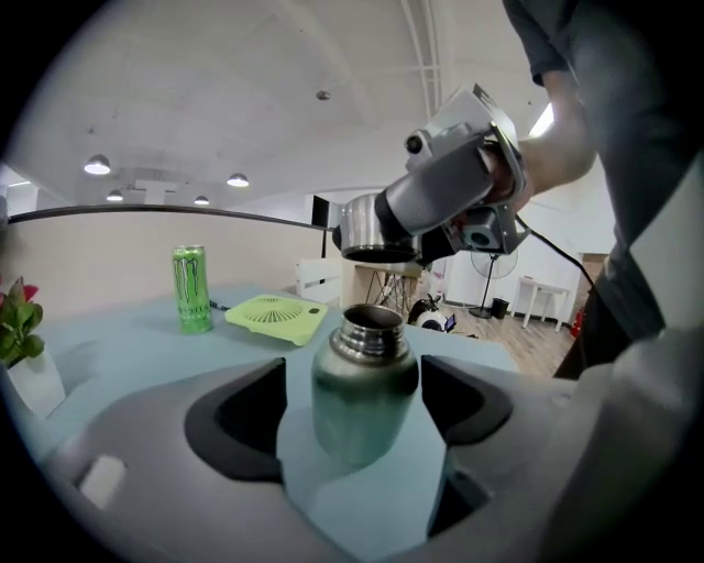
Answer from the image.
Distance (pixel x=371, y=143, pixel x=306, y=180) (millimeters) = 1767
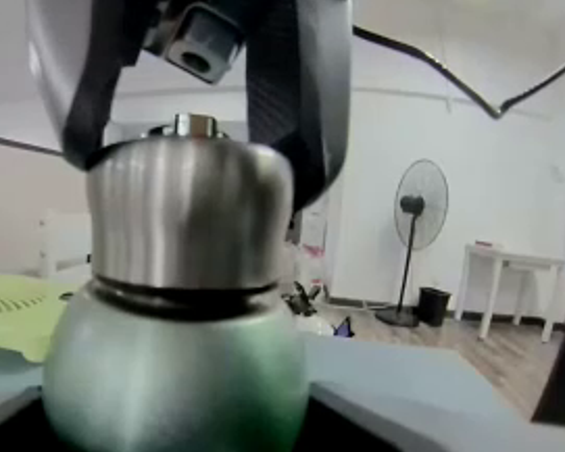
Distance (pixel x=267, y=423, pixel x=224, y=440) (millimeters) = 14
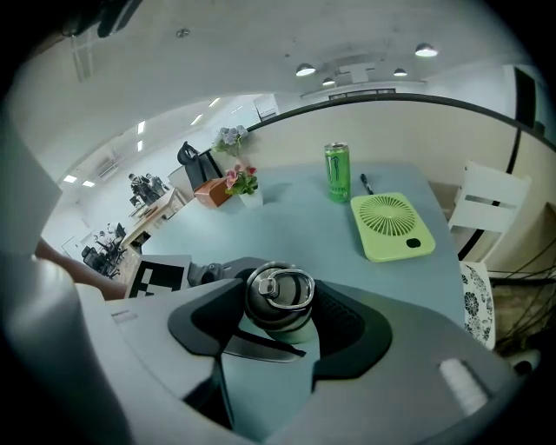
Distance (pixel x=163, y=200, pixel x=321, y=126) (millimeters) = 2038
